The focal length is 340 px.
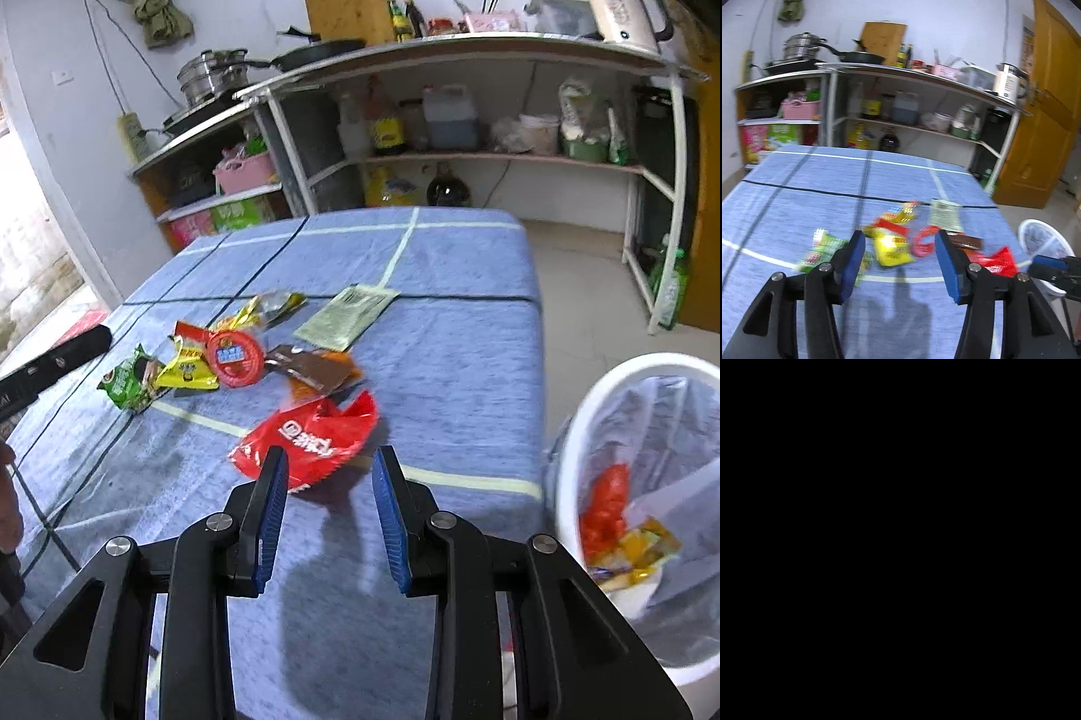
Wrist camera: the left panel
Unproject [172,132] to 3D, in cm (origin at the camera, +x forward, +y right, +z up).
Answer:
(82.6, -60.1, 77.4)

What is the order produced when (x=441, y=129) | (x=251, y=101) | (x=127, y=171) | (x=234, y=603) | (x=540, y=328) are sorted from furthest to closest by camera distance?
(x=127, y=171), (x=441, y=129), (x=251, y=101), (x=540, y=328), (x=234, y=603)

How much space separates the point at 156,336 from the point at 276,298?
174 mm

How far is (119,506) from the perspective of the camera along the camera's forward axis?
18.3 centimetres

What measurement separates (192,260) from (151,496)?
43.7 cm

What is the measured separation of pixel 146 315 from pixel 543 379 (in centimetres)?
46.1

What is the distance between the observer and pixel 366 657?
0.10 meters

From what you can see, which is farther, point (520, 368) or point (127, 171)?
point (127, 171)

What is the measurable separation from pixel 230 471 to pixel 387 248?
281 mm

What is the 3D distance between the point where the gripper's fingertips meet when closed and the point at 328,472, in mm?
31

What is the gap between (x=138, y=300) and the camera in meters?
0.45

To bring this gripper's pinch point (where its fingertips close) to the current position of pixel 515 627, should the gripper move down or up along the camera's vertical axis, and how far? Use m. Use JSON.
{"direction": "down", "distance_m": 0.019}

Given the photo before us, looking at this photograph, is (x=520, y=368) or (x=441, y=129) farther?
(x=441, y=129)

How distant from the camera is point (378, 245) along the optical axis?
0.38m

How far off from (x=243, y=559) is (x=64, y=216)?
1.41 meters

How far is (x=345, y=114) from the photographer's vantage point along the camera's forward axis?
880mm

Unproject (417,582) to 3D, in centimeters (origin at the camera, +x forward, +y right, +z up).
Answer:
(6.4, 1.4, -4.9)

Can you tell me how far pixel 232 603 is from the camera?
0.13 metres

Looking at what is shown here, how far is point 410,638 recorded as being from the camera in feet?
0.35

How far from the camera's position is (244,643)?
0.11 m

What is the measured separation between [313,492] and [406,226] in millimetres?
336

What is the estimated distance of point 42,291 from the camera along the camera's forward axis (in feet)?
7.66

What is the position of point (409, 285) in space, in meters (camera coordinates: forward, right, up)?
(0.297, 0.045, 0.067)

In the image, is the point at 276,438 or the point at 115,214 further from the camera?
the point at 115,214

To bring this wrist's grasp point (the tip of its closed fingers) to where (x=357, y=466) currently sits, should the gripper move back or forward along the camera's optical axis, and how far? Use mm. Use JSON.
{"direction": "forward", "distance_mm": 52}

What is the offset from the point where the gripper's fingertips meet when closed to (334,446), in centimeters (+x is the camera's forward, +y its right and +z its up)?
(4.0, -0.1, -0.2)

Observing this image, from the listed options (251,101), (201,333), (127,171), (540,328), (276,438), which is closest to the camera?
(276,438)
